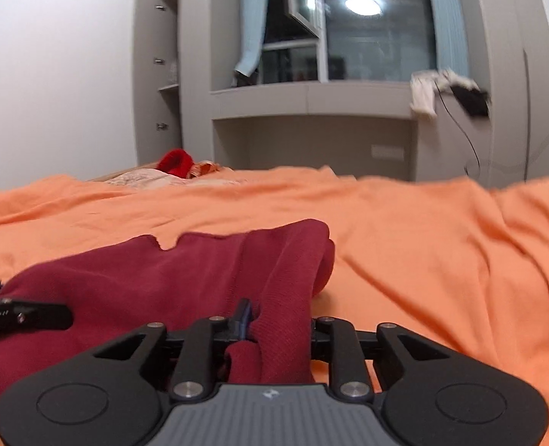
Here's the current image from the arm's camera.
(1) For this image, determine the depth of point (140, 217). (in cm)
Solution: 45.6 cm
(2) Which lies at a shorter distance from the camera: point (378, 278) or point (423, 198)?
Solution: Point (378, 278)
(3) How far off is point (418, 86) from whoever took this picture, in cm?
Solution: 128.4 cm
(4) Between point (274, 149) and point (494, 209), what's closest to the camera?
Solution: Point (494, 209)
